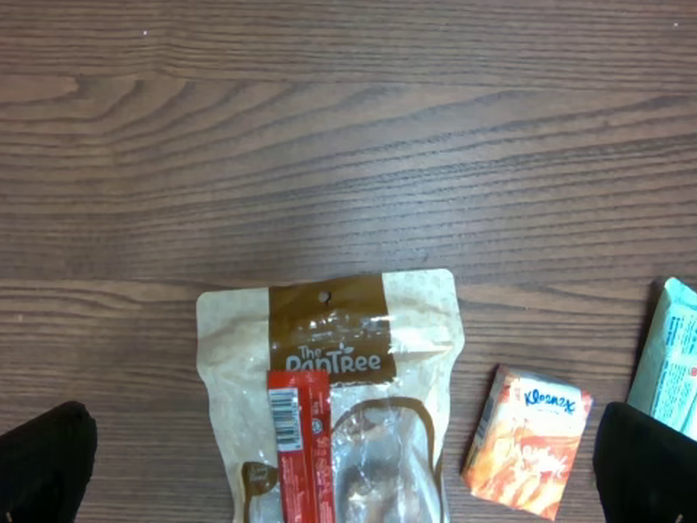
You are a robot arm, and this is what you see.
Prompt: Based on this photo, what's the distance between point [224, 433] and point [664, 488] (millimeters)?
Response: 243 millimeters.

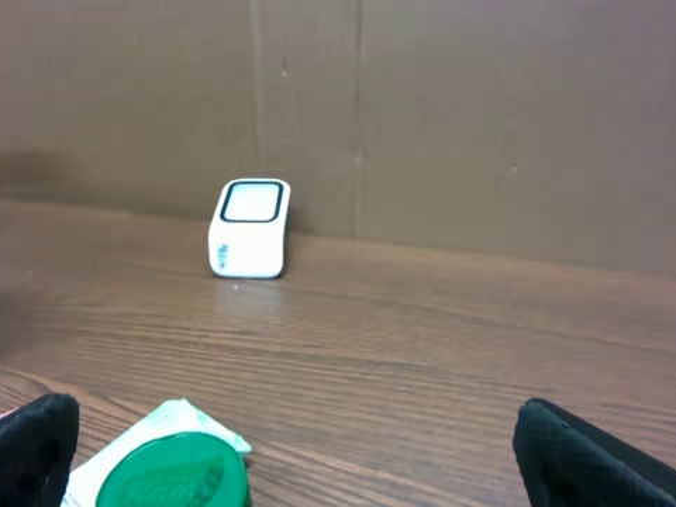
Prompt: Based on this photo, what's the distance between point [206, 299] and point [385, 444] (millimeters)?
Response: 263 millimeters.

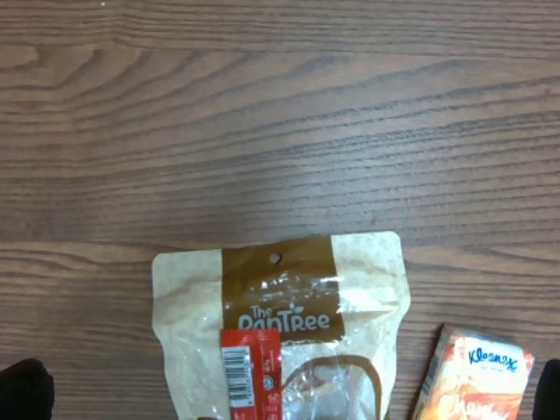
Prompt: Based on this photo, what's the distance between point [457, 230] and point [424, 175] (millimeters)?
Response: 41 millimeters.

